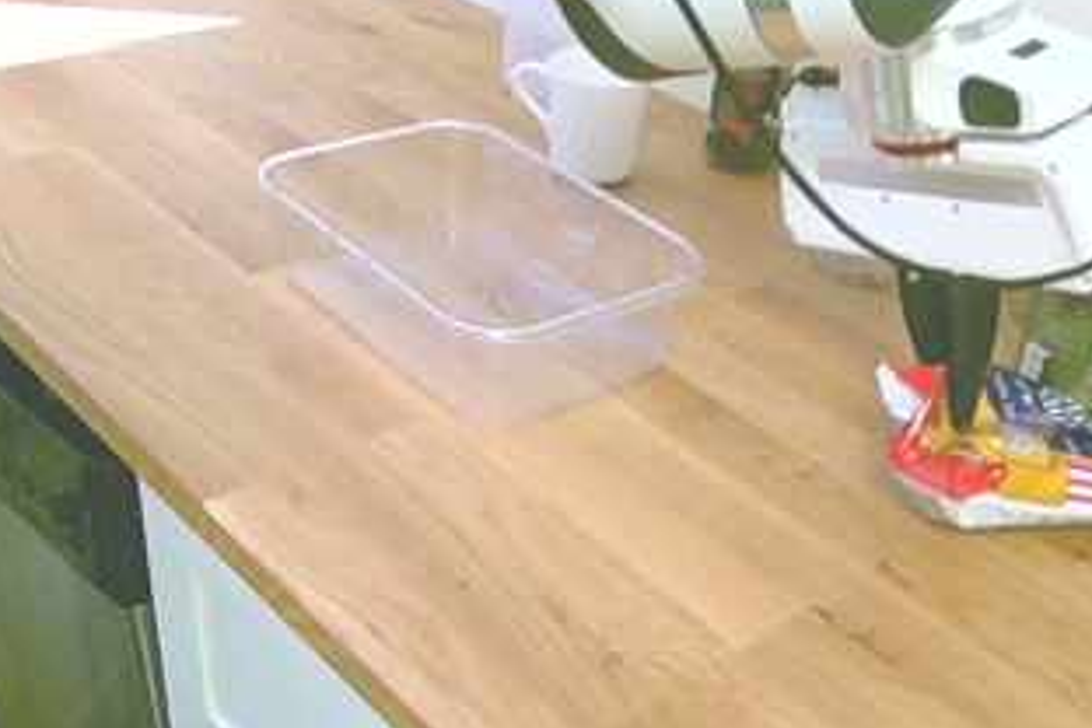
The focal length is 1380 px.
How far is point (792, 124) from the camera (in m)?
0.731
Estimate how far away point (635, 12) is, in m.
0.585
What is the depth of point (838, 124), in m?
0.706
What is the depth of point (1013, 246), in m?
0.653
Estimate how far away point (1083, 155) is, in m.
0.604
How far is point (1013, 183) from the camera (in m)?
0.640
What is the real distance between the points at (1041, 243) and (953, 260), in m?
0.055
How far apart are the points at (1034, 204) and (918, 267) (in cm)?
9.1
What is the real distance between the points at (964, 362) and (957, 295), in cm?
3.7
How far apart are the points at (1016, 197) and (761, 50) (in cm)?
15.0
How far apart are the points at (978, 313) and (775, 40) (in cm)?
20.2
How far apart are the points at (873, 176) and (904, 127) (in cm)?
6.5
